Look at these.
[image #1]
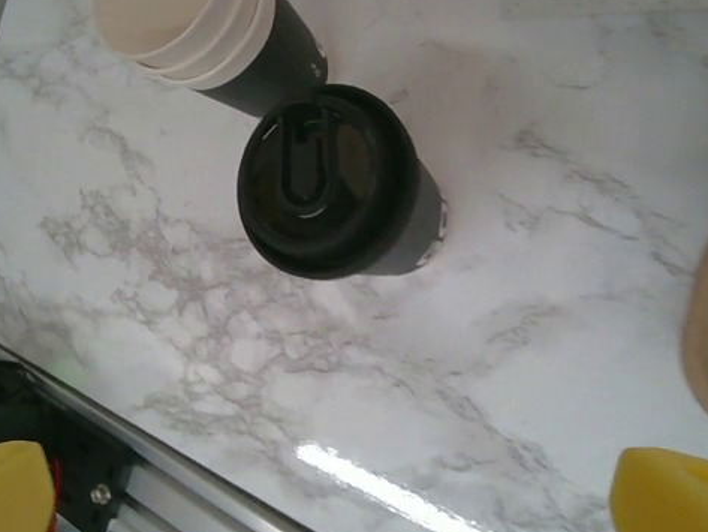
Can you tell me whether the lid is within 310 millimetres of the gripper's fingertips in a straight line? yep
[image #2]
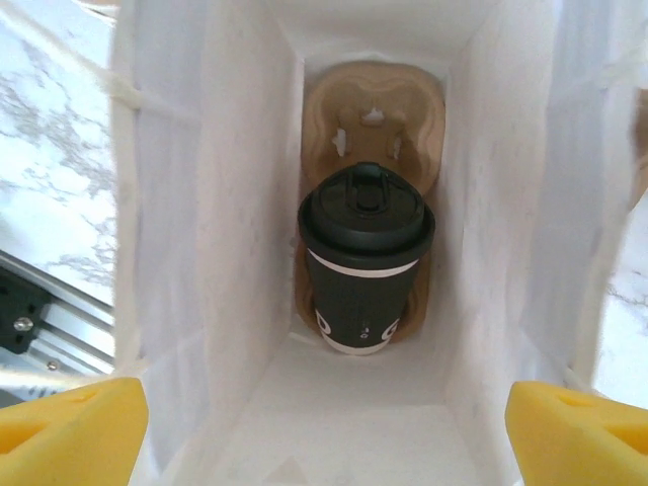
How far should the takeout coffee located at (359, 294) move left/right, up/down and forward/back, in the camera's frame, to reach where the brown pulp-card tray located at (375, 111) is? 19 millimetres right, 138 millimetres up, 70 millimetres forward
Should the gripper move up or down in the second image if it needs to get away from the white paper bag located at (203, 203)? down
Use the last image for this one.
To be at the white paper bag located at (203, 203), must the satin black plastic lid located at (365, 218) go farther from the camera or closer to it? closer
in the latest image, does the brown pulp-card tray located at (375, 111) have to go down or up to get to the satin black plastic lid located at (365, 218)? down
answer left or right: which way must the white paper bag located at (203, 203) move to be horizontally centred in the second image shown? right
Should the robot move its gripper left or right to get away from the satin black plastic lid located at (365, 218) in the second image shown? left
